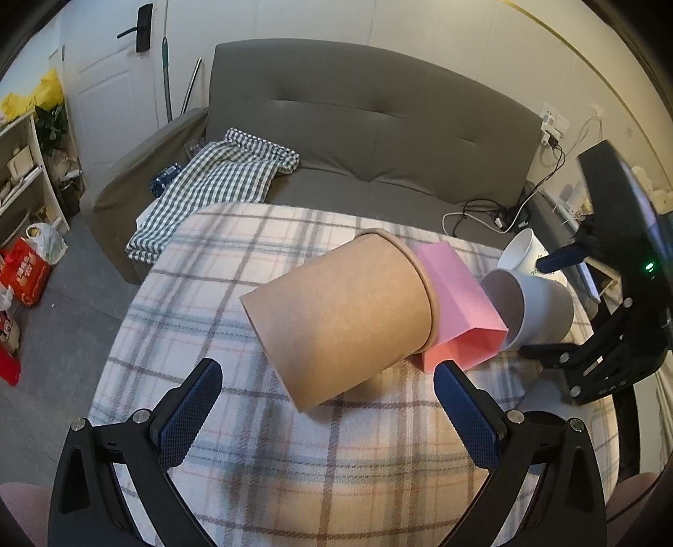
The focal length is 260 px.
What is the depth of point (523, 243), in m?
0.239
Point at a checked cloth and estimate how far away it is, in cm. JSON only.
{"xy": [374, 466], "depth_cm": 13.3}
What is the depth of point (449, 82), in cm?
52.3
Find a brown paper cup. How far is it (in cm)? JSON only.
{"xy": [356, 308], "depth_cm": 11.8}
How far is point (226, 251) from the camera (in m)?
0.229
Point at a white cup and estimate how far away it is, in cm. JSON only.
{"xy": [533, 306], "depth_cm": 15.0}
